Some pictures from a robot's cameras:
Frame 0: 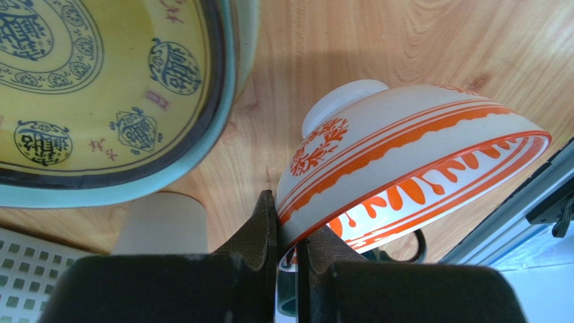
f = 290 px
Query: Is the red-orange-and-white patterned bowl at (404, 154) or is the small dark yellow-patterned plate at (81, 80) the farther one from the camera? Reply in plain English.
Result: That would be the small dark yellow-patterned plate.
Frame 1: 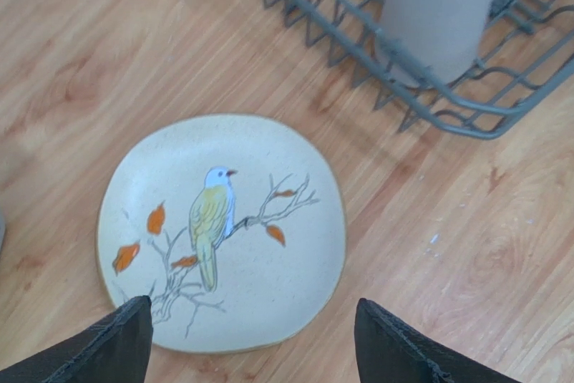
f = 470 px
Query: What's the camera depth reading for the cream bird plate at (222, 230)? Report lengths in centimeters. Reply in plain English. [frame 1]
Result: Approximately 38.2 cm.
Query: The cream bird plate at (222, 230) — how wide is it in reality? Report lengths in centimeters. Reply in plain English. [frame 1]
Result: 19.6 cm
